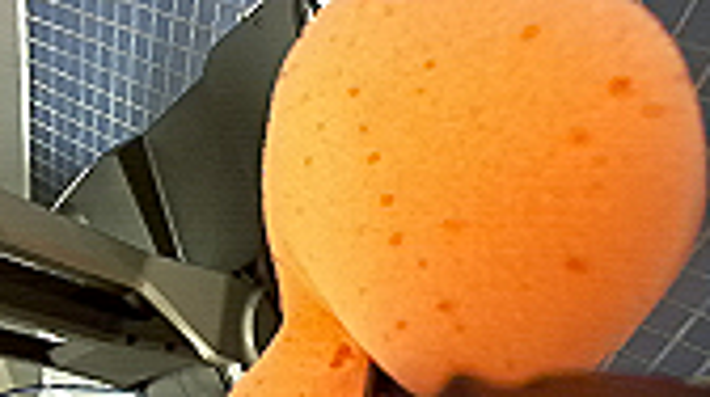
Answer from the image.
Prompt: Find the depth of pixel column 141, row 48.
Response: 77.6 cm

Prompt: How much deeper does pixel column 226, row 230 sit in the image than pixel column 243, row 306?
Response: 12.1 cm

Prompt: whats closer to the camera pixel column 183, row 323 or pixel column 116, row 61
Response: pixel column 183, row 323

Prompt: Using depth, how far is pixel column 243, row 306 from pixel column 226, row 230?
Response: 14.7 cm

